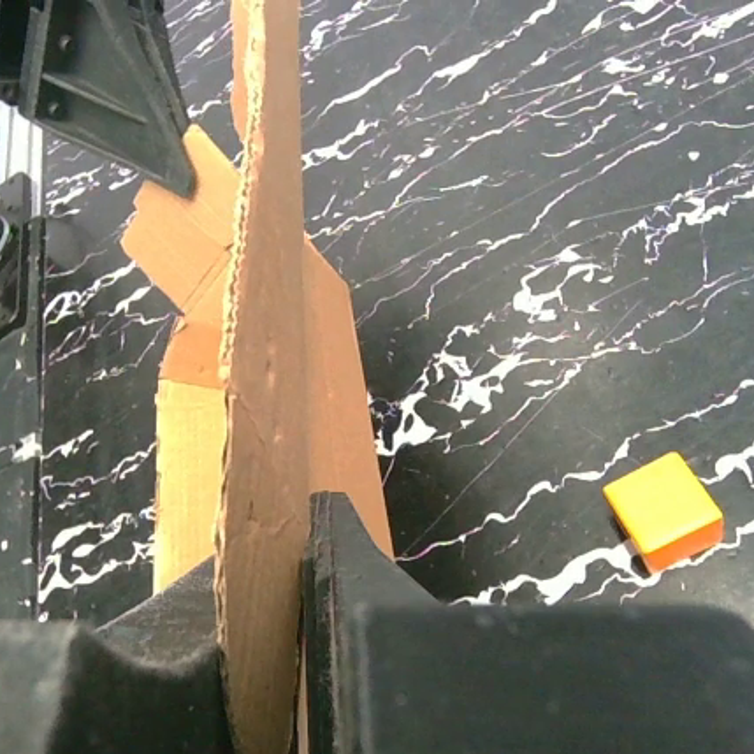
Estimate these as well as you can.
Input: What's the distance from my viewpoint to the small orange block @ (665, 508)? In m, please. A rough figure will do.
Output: ~0.24 metres.
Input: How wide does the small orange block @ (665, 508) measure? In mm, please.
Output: ~30 millimetres.
